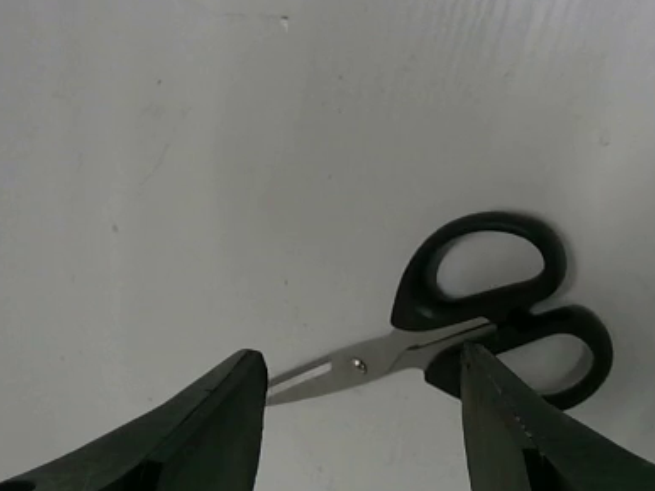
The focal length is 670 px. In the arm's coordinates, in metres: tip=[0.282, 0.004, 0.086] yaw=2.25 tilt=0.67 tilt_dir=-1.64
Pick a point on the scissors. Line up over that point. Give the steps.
Scissors: at (434, 324)
Going straight down, the gripper lands at: (475, 259)
Offset right in the picture ≈ -0.010 m
Offset up in the picture ≈ -0.022 m
Picture right, in the arm's axes = (cos(yaw), sin(yaw)) = (cos(2.25), sin(2.25)) = (-0.628, 0.778)
Picture up, in the arm's axes = (-sin(yaw), cos(yaw)) = (-0.778, -0.628)
Move = offset right * picture right + offset up * picture up = -0.010 * (-0.628, 0.778) + (-0.022) * (-0.778, -0.628) = (0.023, 0.006) m
Goal = tip + move = (0.282, 0.004) + (0.023, 0.006) = (0.305, 0.010) m
Length of the move = sqrt(0.023^2 + 0.006^2) = 0.024 m
Already lined up (within 0.02 m)? 0.024 >= 0.02, so no
